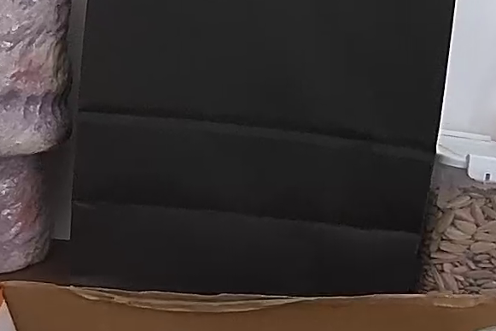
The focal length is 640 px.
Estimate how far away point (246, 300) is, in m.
0.31
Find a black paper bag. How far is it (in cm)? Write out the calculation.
Location: (260, 60)
Edge pixels: (80, 55), (443, 98)
Size in the image = √((443 - 80)² + (98 - 55)²) = 366 px
True size ≈ 25.5 cm
Distance from the camera = focal length × true size / size in the image = 640 × 25.5 / 366 = 44.6 cm
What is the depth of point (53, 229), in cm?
52.1
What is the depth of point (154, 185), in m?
0.45
